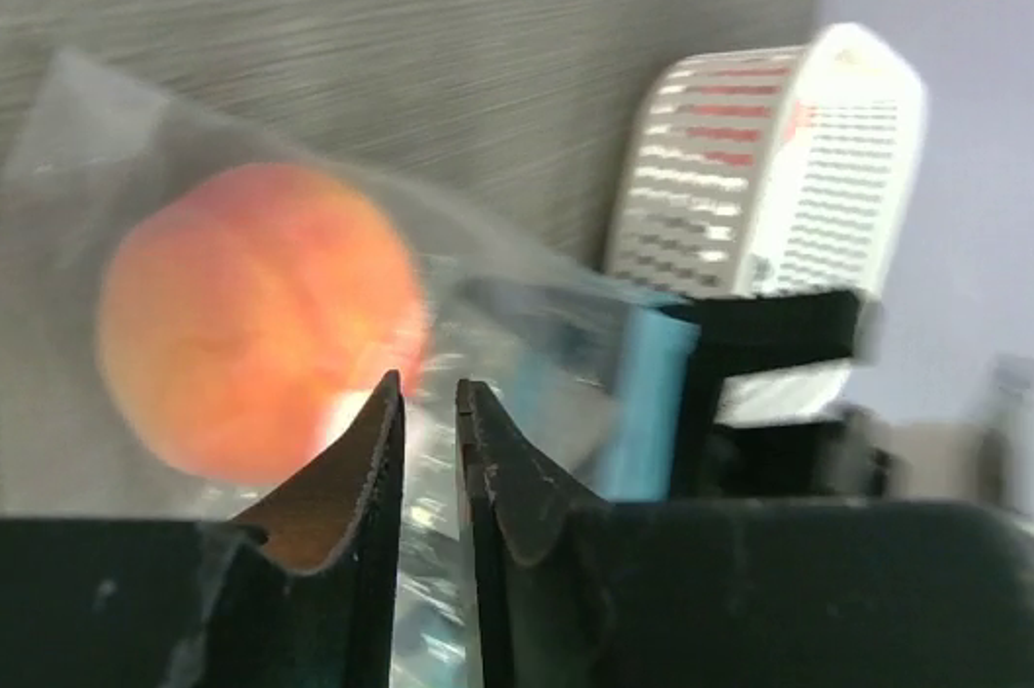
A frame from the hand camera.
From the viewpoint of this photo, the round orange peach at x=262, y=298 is 0.169 m away.
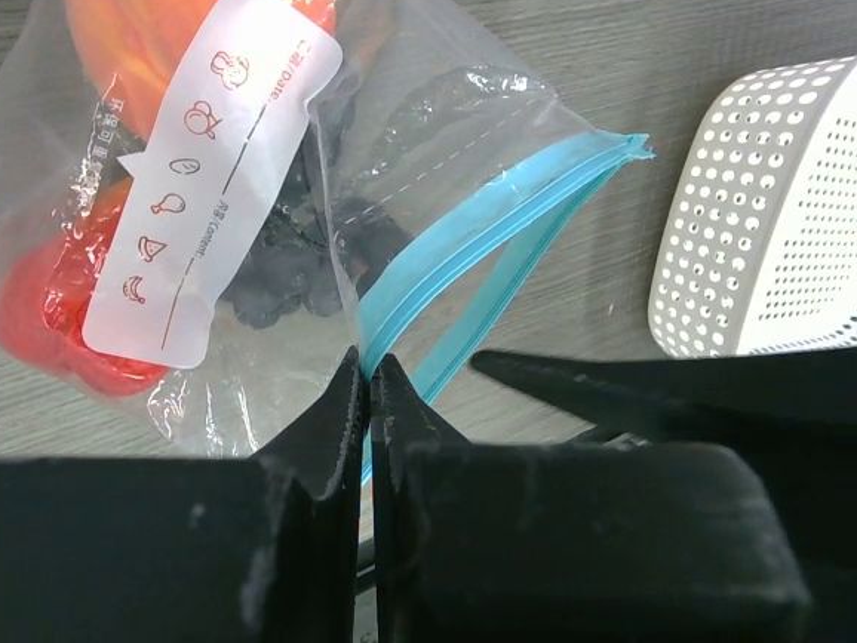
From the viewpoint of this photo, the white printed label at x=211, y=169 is 0.146 m away.
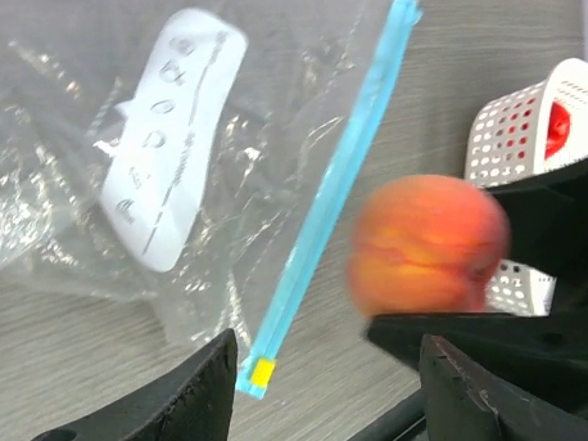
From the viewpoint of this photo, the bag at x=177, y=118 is 0.193 m away.
